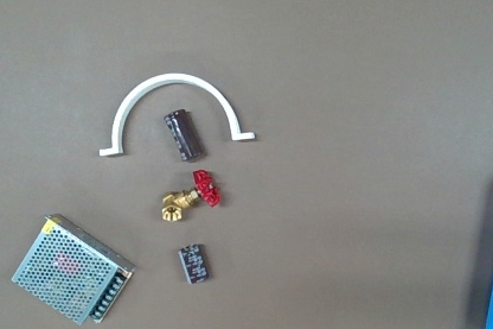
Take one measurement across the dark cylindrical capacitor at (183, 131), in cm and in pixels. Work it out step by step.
Physical size ≈ 6.2 cm
Edges: (175, 112), (195, 158)
Size in pixels = √((195 - 175)² + (158 - 112)²) = 50 px
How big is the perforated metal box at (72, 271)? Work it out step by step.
Physical size ≈ 12.7 cm
Edges: (32, 245), (114, 299)
Size in pixels = √((114 - 32)² + (299 - 245)²) = 98 px
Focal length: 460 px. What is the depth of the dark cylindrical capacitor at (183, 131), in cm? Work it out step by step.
Depth = focal length · physical size / size in pixels = 460 · 6.2 / 50 = 57.0 cm
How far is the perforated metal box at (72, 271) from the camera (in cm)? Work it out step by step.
Depth = focal length · physical size / size in pixels = 460 · 12.7 / 98 = 59.6 cm
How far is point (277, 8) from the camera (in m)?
0.581
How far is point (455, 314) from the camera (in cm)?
62.9
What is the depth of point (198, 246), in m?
0.615
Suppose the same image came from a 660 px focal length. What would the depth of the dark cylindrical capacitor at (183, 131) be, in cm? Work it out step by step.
Depth = focal length · physical size / size in pixels = 660 · 6.2 / 50 = 81.8 cm
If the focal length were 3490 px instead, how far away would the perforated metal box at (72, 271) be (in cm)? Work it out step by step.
Depth = focal length · physical size / size in pixels = 3490 · 12.7 / 98 = 452.3 cm
